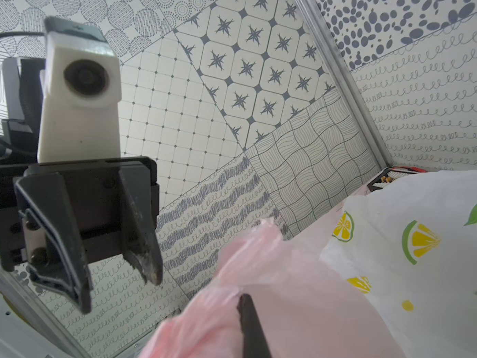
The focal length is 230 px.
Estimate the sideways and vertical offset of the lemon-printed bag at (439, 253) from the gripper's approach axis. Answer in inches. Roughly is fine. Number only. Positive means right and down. 12, 6
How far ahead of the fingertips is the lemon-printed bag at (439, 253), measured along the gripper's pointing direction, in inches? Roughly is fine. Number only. 8
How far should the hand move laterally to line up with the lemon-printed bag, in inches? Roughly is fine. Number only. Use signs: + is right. 12
